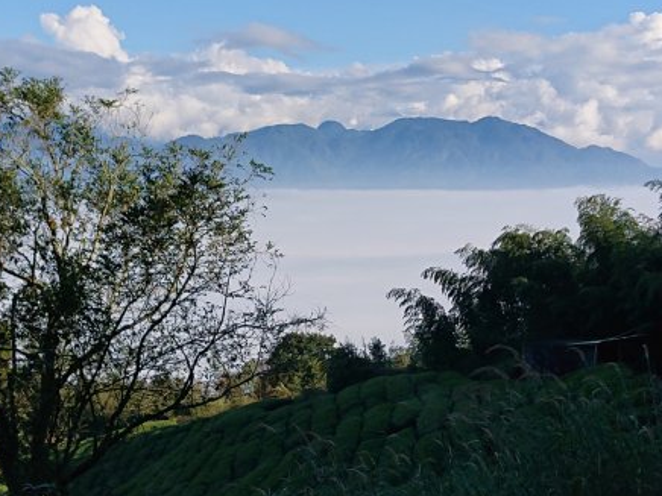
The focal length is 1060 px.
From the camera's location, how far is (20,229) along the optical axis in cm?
1494

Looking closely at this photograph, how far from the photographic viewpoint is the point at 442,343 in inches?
1024

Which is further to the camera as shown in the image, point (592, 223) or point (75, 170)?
point (592, 223)

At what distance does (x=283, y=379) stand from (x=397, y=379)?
612cm

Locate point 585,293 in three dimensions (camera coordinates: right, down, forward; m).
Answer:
(5.33, 0.96, 22.54)

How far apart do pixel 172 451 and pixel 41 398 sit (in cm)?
1059

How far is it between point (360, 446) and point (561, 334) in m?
7.71

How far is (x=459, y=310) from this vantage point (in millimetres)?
25869

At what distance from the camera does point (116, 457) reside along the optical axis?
26529mm

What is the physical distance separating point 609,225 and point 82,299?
43.3 ft

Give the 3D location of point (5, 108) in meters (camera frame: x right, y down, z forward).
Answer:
(-4.83, -2.07, 15.63)

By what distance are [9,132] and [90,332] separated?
3.26 metres

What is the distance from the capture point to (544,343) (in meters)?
21.9

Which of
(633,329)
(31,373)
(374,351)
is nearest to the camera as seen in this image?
(31,373)

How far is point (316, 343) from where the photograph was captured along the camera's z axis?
16849mm

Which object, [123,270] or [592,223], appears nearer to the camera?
[123,270]

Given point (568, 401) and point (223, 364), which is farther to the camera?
point (223, 364)

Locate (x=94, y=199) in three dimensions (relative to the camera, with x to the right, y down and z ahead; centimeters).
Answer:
(-344, -71, 1538)

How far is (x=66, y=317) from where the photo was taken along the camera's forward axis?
14.5 meters

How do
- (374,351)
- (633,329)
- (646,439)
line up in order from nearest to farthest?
(646,439) < (633,329) < (374,351)

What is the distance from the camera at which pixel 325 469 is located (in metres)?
7.55

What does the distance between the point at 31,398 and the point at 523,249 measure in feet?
44.7

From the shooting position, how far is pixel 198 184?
50.8ft
